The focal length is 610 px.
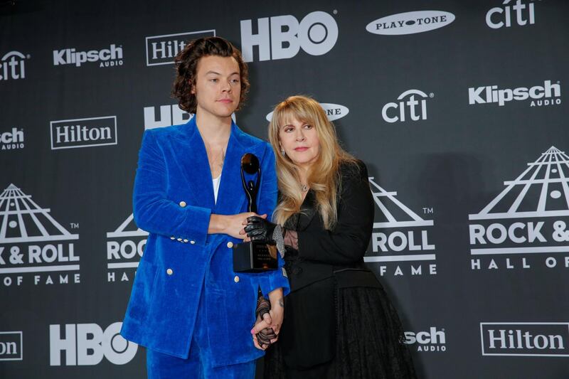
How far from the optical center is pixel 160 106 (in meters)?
4.27

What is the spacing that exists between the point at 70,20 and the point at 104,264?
71.6 inches

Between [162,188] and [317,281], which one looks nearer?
[162,188]

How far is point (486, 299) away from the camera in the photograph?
3.67 meters

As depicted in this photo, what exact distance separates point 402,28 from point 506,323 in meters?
1.94

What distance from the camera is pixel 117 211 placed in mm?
4297

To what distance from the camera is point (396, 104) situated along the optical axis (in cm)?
388

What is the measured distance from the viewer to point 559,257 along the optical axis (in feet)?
11.8

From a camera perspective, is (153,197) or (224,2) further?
(224,2)

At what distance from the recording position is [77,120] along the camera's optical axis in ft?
14.5

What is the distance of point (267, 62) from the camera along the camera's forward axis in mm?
4113

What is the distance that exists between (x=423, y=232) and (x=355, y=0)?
1.58 m

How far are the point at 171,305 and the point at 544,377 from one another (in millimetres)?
2569

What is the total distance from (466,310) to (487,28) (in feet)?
5.73

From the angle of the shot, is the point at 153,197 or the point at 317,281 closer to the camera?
the point at 153,197

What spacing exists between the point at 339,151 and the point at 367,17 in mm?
1599

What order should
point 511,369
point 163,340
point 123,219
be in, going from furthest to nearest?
point 123,219
point 511,369
point 163,340

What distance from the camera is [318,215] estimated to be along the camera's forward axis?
99.0 inches

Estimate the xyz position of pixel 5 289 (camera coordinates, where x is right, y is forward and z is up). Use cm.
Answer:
(-203, 442, -72)

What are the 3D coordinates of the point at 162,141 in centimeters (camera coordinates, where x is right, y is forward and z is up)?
(-42, 210, 17)

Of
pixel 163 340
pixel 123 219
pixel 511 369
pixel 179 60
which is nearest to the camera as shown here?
pixel 163 340

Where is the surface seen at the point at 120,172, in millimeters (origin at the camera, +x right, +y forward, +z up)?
(-1165, 4320, 121)

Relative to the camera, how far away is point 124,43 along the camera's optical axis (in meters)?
4.39
